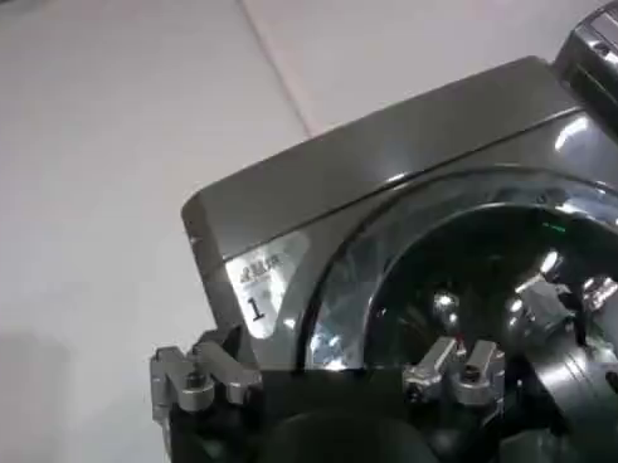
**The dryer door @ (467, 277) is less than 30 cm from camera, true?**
No

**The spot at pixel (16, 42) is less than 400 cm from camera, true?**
Yes

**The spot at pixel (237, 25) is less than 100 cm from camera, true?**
No

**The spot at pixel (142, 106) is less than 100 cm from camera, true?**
No

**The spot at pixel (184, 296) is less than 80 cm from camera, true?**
No

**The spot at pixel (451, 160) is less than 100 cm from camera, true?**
Yes

